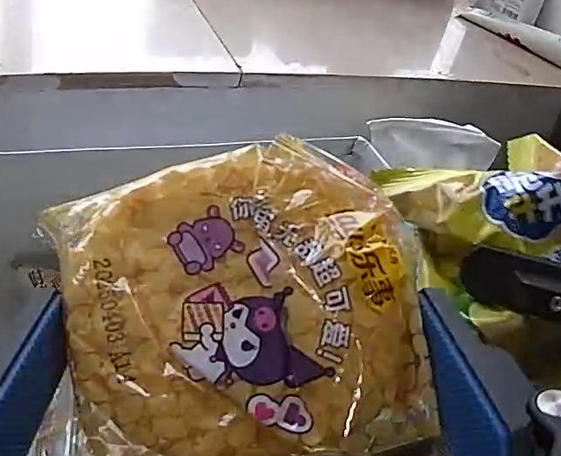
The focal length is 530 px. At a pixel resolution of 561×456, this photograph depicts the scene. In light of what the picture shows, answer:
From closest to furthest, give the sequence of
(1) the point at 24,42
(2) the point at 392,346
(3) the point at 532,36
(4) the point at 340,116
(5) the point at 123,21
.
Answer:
(2) the point at 392,346 → (1) the point at 24,42 → (5) the point at 123,21 → (4) the point at 340,116 → (3) the point at 532,36

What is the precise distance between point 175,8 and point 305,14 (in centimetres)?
14.6

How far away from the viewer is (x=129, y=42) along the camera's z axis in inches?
15.70

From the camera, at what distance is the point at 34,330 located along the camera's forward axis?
0.097 m

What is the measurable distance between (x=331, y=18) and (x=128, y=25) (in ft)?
0.770

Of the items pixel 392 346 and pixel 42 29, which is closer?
pixel 392 346

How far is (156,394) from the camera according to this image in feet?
0.333

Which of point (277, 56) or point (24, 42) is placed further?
point (277, 56)

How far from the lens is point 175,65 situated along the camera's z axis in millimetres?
388

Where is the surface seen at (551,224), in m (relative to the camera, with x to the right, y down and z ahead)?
(0.100, 0.002, 0.180)

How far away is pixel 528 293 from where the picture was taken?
165 millimetres

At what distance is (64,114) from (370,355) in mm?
329

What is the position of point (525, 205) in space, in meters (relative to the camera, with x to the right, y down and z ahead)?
(0.089, -0.006, 0.181)

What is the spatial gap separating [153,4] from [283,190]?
41.5cm

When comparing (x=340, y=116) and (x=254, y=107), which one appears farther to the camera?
(x=340, y=116)

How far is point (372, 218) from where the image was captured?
120 mm

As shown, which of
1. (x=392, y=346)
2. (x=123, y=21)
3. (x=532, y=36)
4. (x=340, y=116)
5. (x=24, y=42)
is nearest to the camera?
(x=392, y=346)

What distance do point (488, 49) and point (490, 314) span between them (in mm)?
549

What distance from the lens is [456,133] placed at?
409 millimetres

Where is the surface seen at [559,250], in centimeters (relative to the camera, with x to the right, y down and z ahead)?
(10.5, 1.2, 18.1)

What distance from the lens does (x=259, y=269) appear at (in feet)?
0.371

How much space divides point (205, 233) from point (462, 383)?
0.206ft

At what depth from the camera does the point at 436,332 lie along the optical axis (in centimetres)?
10.4
